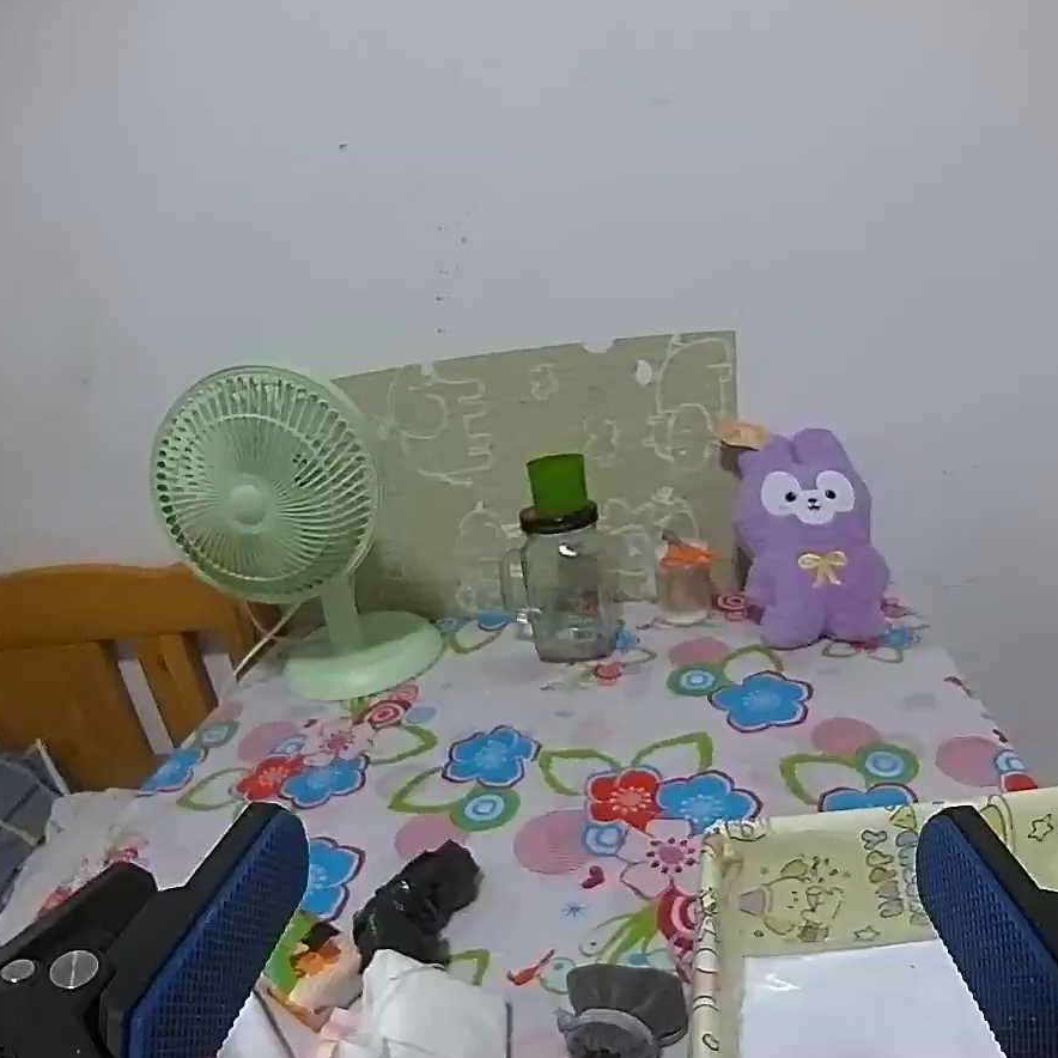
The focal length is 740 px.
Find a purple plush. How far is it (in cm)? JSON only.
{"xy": [819, 577], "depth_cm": 65.3}
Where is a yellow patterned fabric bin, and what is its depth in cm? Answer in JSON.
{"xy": [819, 880], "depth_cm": 31.2}
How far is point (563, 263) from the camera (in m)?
0.69
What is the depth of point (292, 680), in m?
0.70
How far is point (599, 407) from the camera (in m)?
0.75
